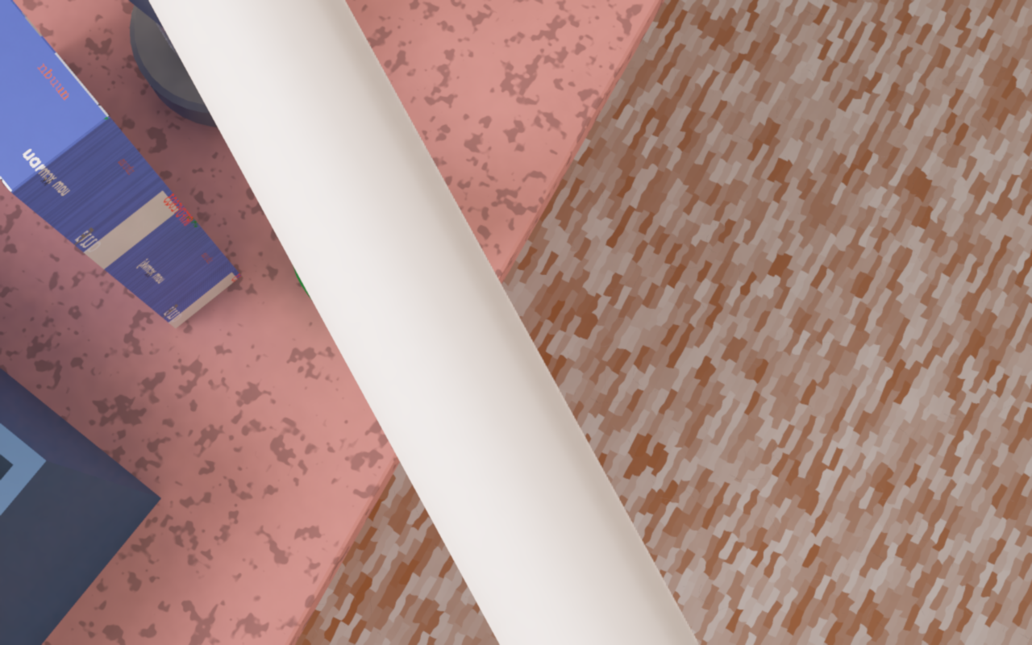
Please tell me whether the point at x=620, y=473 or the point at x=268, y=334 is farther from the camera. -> The point at x=620, y=473
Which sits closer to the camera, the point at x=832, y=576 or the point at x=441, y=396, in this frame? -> The point at x=441, y=396
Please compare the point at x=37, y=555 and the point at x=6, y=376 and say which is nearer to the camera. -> The point at x=37, y=555
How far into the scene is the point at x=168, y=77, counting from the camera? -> About 909 millimetres
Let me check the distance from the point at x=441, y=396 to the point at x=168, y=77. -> About 631 millimetres
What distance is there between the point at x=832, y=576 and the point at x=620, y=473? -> About 249 millimetres
